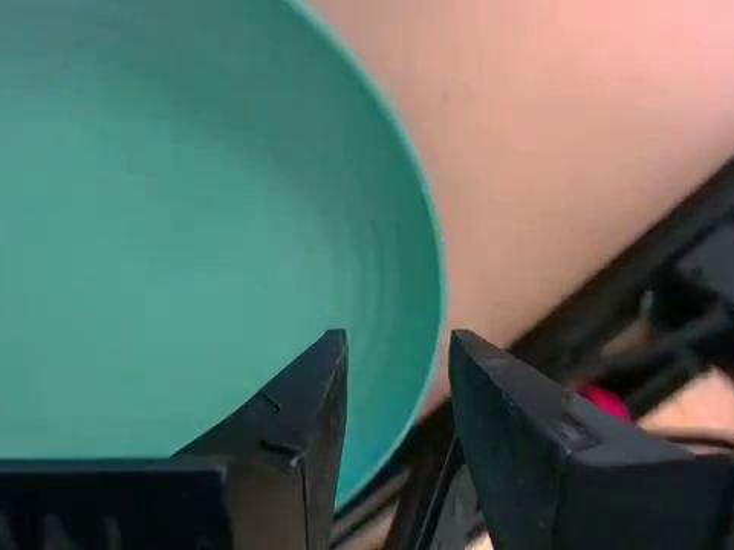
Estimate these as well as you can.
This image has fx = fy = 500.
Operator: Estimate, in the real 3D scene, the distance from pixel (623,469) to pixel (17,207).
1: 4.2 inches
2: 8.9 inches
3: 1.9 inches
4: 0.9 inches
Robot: 2
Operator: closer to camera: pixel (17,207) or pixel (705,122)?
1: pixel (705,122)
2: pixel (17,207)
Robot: 2
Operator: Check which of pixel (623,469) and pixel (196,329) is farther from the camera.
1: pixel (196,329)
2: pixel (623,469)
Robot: 1
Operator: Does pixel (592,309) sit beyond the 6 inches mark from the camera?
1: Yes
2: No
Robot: 1
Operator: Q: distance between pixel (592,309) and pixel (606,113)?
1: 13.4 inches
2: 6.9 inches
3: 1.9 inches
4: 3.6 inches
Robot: 4
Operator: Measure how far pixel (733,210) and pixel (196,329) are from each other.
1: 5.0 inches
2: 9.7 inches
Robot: 2
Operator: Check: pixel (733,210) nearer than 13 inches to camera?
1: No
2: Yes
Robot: 2
